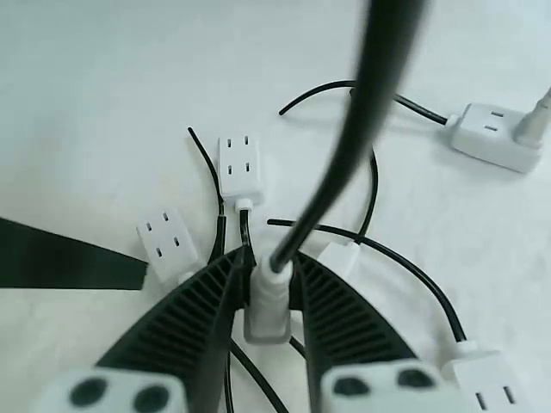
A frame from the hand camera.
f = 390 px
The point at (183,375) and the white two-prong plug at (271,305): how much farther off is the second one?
Roughly 4.5cm.
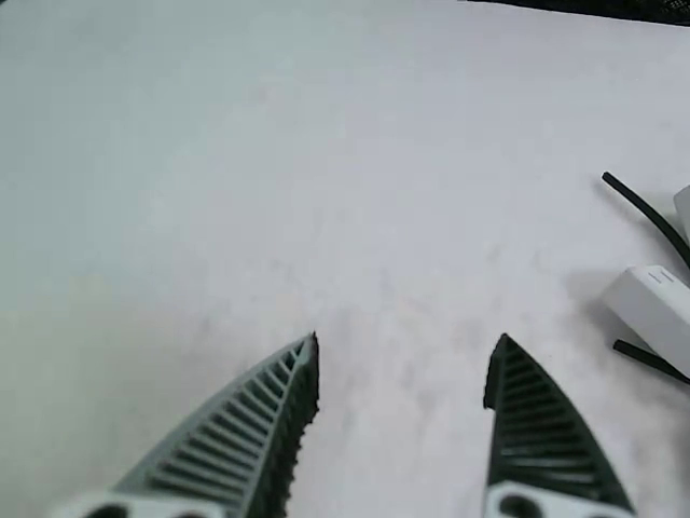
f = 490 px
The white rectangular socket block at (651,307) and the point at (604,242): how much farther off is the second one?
Roughly 5.0cm.
